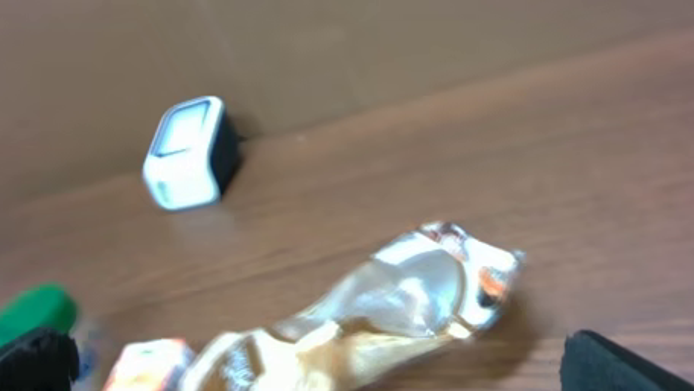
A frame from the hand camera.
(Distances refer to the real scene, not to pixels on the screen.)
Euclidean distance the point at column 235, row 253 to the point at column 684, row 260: 14 inches.
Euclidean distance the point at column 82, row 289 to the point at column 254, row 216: 8 inches.
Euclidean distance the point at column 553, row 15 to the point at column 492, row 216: 11 inches.
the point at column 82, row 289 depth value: 21 inches.
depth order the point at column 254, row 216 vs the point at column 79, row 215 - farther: The point at column 79, row 215.
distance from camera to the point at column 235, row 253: 19 inches.
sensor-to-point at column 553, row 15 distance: 21 inches.
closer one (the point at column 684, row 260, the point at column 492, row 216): The point at column 684, row 260.
